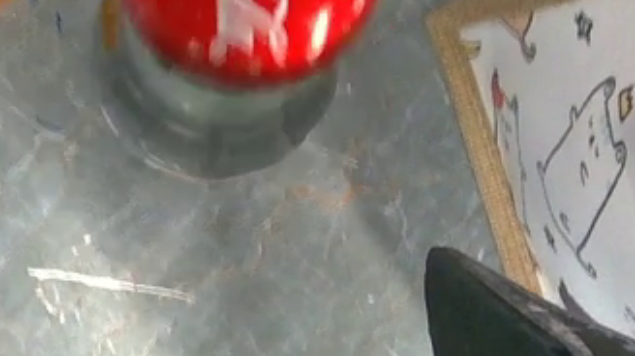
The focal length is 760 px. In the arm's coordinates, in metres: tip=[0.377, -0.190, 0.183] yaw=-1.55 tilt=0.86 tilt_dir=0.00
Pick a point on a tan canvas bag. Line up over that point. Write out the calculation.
Tan canvas bag: pixel (591, 120)
Where the gripper would land: (198, 204)
Gap right in the picture ≈ 0.114 m
Gap up in the picture ≈ 0.031 m
Picture right, in the arm's axes = (cos(yaw), sin(yaw)) = (cos(-1.55), sin(-1.55)) = (0.021, -1.000)
Picture up, in the arm's axes = (-sin(yaw), cos(yaw)) = (1.000, 0.021)
Move = gap right × picture right + gap up × picture up = 0.114 × (0.021, -1.000) + 0.031 × (1.000, 0.021) = (0.033, -0.113) m
New position = tip + move = (0.377, -0.190) + (0.033, -0.113) = (0.410, -0.303) m
Length of the move = √(0.033² + (-0.113)²) = 0.118 m
Already lined up (within 0.02 m)? 0.118 ≥ 0.02, so no
